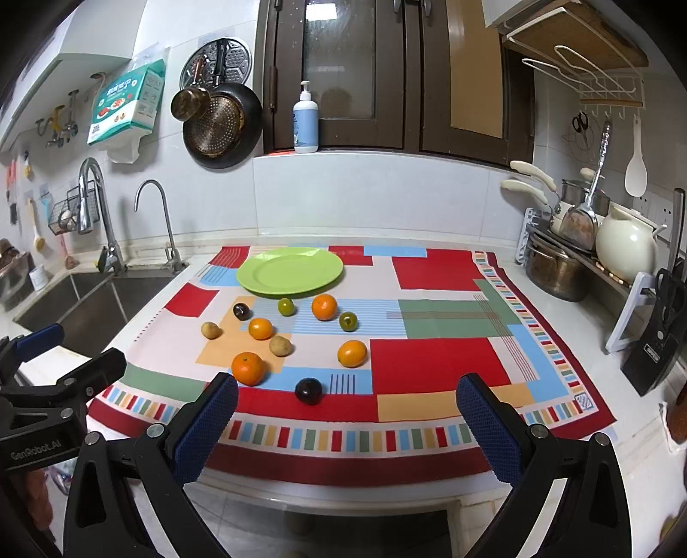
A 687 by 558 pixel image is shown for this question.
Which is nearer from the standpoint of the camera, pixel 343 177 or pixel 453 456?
pixel 453 456

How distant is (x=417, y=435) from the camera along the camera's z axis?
23.4cm

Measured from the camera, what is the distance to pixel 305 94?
47.6cm

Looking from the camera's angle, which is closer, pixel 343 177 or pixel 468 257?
pixel 343 177

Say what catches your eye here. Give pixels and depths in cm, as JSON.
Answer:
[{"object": "green plate", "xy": [290, 271], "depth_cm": 54.4}, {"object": "dark plum", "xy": [308, 391], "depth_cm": 26.2}]

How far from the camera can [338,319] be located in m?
0.407

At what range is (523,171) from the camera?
469mm

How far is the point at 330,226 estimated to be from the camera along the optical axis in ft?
2.081

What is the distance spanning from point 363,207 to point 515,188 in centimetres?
38.6

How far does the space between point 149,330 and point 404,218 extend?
59.3 cm

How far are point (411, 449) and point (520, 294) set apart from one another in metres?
0.436

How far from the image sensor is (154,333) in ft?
1.136

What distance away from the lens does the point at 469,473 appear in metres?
0.188

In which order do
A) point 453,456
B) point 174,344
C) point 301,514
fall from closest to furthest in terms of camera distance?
point 301,514 → point 453,456 → point 174,344

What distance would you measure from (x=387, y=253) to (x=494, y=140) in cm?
44.8

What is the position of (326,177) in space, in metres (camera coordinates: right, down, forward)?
(-0.048, -0.274, 0.570)

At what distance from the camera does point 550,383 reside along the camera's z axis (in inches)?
10.76

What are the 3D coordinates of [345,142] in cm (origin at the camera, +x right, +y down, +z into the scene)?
(-0.6, -38.3, 58.4)
